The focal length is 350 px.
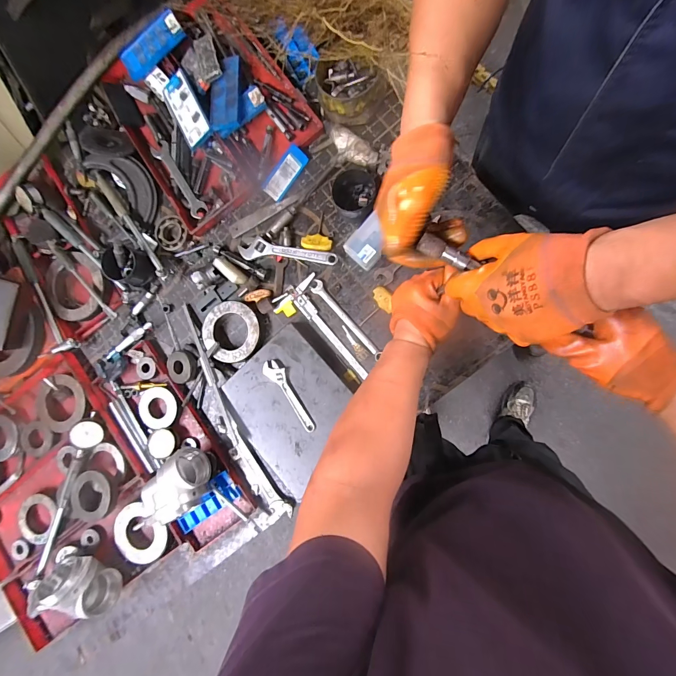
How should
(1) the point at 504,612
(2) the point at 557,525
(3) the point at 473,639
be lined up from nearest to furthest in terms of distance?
(3) the point at 473,639, (1) the point at 504,612, (2) the point at 557,525

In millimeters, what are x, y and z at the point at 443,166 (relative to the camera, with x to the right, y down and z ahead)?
(101, -165, 334)

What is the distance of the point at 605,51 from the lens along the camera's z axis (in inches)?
12.93

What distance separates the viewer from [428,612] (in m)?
0.235

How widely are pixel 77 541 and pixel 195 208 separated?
72.0cm

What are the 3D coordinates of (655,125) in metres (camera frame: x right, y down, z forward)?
(0.308, -0.206, 0.337)

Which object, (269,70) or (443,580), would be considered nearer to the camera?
(443,580)

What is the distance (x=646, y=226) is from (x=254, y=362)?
0.569 meters

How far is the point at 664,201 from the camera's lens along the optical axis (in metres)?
0.413

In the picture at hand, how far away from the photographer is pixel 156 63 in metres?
0.723

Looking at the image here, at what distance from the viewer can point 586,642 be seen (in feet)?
0.732

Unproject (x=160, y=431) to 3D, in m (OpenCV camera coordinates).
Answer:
(-0.352, 0.186, 0.692)

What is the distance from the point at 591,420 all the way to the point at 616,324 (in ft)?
4.154

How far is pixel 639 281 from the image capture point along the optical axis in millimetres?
277

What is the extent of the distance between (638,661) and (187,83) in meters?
0.962

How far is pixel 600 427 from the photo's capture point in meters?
1.320

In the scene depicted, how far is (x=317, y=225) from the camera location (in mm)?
660

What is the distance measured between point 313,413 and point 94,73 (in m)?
0.814

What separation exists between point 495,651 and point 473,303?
0.262m

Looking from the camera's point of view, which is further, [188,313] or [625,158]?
[188,313]

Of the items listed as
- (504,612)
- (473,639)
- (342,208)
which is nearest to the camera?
(473,639)

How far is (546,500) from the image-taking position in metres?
0.343

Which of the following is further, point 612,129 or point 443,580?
point 612,129
